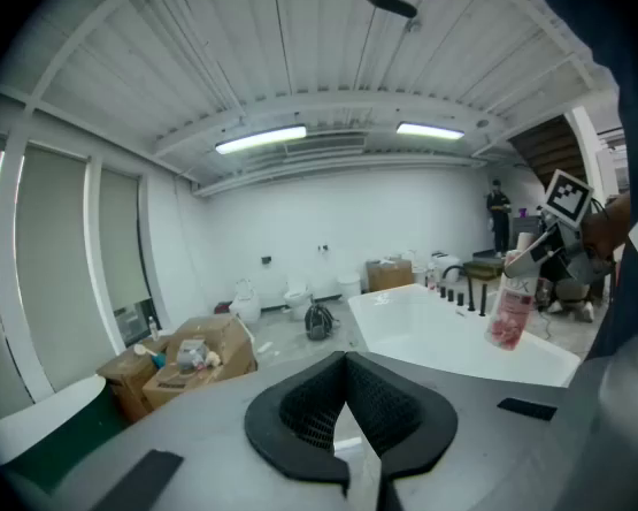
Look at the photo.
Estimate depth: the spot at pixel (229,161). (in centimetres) 269.0 cm
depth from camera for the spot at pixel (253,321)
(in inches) 109.0 in
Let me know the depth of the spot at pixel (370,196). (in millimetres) 3187 mm
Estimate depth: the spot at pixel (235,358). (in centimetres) 113.3 cm
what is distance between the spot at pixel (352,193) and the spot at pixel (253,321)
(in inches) 114.6 in
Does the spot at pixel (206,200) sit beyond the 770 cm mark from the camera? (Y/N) N
